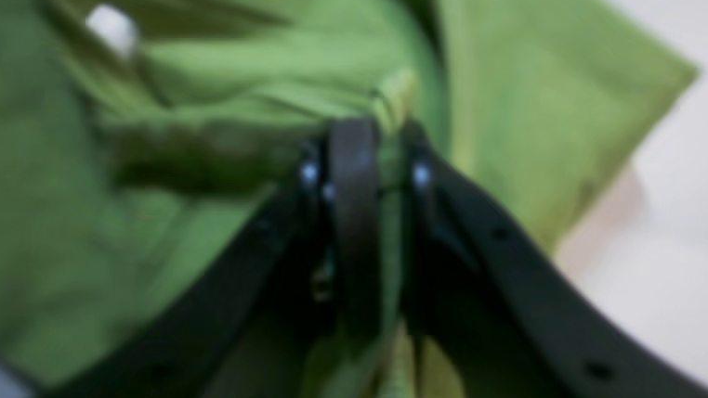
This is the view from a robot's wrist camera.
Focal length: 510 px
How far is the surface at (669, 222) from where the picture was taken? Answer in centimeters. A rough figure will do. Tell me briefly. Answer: It's roughly 18 cm from the lens.
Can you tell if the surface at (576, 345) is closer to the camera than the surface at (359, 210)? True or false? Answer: True.
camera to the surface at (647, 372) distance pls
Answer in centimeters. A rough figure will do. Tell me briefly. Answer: Approximately 6 cm.
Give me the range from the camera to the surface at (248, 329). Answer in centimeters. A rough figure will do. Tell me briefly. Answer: The surface at (248, 329) sits about 7 cm away.
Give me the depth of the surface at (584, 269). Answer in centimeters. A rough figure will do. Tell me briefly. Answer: The surface at (584, 269) sits about 18 cm away.
